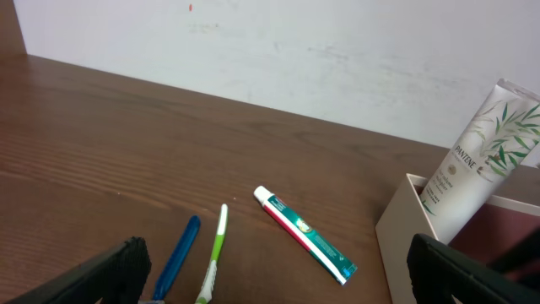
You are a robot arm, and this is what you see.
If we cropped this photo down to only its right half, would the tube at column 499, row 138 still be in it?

yes

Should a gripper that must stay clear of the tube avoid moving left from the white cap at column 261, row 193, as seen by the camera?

no

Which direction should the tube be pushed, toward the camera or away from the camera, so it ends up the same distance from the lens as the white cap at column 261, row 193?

away from the camera

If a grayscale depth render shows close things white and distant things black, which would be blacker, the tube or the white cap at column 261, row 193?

the white cap

